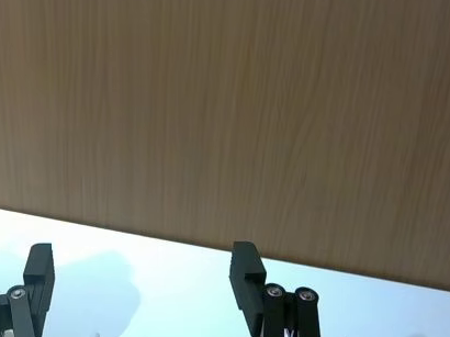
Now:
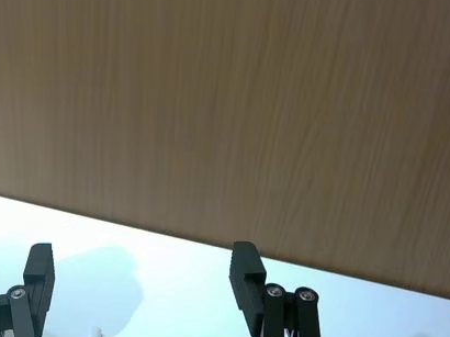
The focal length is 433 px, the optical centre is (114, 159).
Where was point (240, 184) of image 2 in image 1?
[234, 184]
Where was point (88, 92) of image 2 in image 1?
[79, 97]
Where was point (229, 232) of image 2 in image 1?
[225, 233]
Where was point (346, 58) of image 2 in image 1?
[333, 53]
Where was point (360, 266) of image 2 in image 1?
[358, 262]
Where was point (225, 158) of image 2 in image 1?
[218, 158]
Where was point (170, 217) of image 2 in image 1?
[165, 221]
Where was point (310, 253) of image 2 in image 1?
[307, 251]
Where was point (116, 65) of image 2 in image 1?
[106, 68]
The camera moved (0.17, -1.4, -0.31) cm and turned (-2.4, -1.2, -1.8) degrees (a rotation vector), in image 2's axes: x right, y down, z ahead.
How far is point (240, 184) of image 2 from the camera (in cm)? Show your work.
Same point in image 1: (234, 184)
Lens distortion: small
With the camera's turn undone = (234, 184) rotated by (2.4, 1.2, 1.8) degrees = (243, 170)
Parallax in y = 170 - 184 = -14 px
Pixels from centre = 170 - 159 = 11 px
Depth = (focal length × move down - pixels from centre × move ahead) / parallax = (433 × (-1.4) - 11 × (-0.31)) / (-14) = (-606.2 - (-3.41)) / (-14) = -602.79 / (-14) = 43.1 cm
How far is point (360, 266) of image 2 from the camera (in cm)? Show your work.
Same point in image 1: (358, 262)
Lens distortion: small
With the camera's turn undone = (358, 262) rotated by (2.4, 1.2, 1.8) degrees = (365, 252)
Parallax in y = 252 - 266 = -14 px
Pixels from centre = 252 - 159 = 93 px
Depth = (focal length × move down - pixels from centre × move ahead) / parallax = (433 × (-1.4) - 93 × (-0.31)) / (-14) = (-606.2 - (-28.83)) / (-14) = -577.37 / (-14) = 41.2 cm
